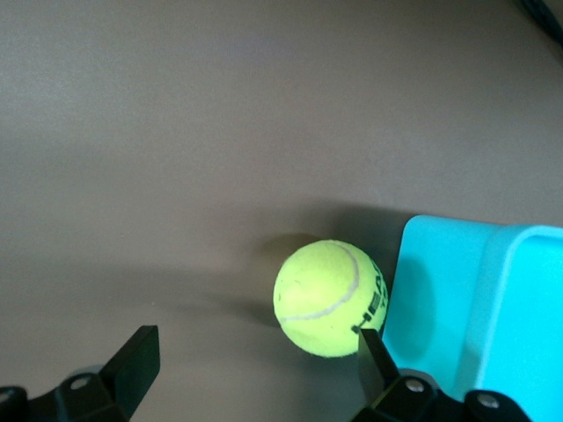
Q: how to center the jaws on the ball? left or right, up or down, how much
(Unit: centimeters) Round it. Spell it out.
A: Three centimetres to the right, two centimetres up.
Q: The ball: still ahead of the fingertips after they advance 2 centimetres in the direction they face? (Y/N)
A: N.
